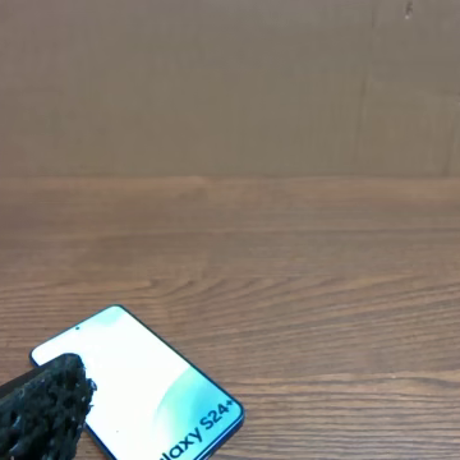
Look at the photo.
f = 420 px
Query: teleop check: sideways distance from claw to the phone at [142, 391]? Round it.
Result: left: 10 centimetres
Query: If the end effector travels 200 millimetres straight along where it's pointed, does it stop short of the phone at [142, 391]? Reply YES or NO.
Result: NO
